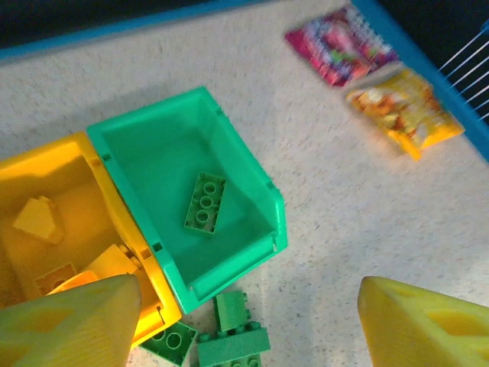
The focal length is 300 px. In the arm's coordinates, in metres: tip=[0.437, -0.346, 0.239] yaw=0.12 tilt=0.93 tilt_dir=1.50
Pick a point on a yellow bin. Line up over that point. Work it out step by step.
Yellow bin: at (23, 176)
Where the gripper would land: (197, 309)
Error right in the image ≈ -0.157 m
Error up in the image ≈ 0.099 m
Image right, in the arm's axes = (cos(yaw), sin(yaw)) = (cos(0.12), sin(0.12)) = (0.993, 0.120)
Image up, in the arm's axes = (-sin(yaw), cos(yaw)) = (-0.120, 0.993)
Move = error right × image right + error up × image up = -0.157 × (0.993, 0.120) + 0.099 × (-0.120, 0.993) = (-0.168, 0.079) m
Target = tip + move = (0.437, -0.346) + (-0.168, 0.079) = (0.269, -0.267) m
Length of the move = √((-0.168)² + 0.079²) = 0.186 m
Lined up already (within 0.02 m)? 0.186 ≥ 0.02, so no
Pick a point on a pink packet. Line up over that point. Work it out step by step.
Pink packet: at (340, 46)
Where the gripper would land: (197, 309)
Error right in the image ≈ 0.183 m
Error up in the image ≈ 0.364 m
Image right, in the arm's axes = (cos(yaw), sin(yaw)) = (cos(0.12), sin(0.12)) = (0.993, 0.120)
Image up, in the arm's axes = (-sin(yaw), cos(yaw)) = (-0.120, 0.993)
Move = error right × image right + error up × image up = 0.183 × (0.993, 0.120) + 0.364 × (-0.120, 0.993) = (0.138, 0.383) m
Target = tip + move = (0.437, -0.346) + (0.138, 0.383) = (0.575, 0.037) m
Length of the move = √(0.138² + 0.383²) = 0.407 m
Lined up already (within 0.02 m)? 0.407 ≥ 0.02, so no
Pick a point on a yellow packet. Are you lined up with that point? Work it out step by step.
Yellow packet: at (401, 111)
Where the gripper would land: (197, 309)
Error right in the image ≈ 0.261 m
Error up in the image ≈ 0.258 m
Image right, in the arm's axes = (cos(yaw), sin(yaw)) = (cos(0.12), sin(0.12)) = (0.993, 0.120)
Image up, in the arm's axes = (-sin(yaw), cos(yaw)) = (-0.120, 0.993)
Move = error right × image right + error up × image up = 0.261 × (0.993, 0.120) + 0.258 × (-0.120, 0.993) = (0.228, 0.288) m
Target = tip + move = (0.437, -0.346) + (0.228, 0.288) = (0.665, -0.058) m
Length of the move = √(0.228² + 0.288²) = 0.367 m
Lined up (within 0.02 m)? 0.367 ≥ 0.02, so no
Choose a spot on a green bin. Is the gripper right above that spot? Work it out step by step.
Green bin: at (153, 153)
Where the gripper would land: (197, 309)
Error right in the image ≈ -0.061 m
Error up in the image ≈ 0.162 m
Image right, in the arm's axes = (cos(yaw), sin(yaw)) = (cos(0.12), sin(0.12)) = (0.993, 0.120)
Image up, in the arm's axes = (-sin(yaw), cos(yaw)) = (-0.120, 0.993)
Move = error right × image right + error up × image up = -0.061 × (0.993, 0.120) + 0.162 × (-0.120, 0.993) = (-0.080, 0.154) m
Target = tip + move = (0.437, -0.346) + (-0.080, 0.154) = (0.357, -0.192) m
Length of the move = √((-0.080)² + 0.154²) = 0.174 m
Lined up (within 0.02 m)? 0.174 ≥ 0.02, so no
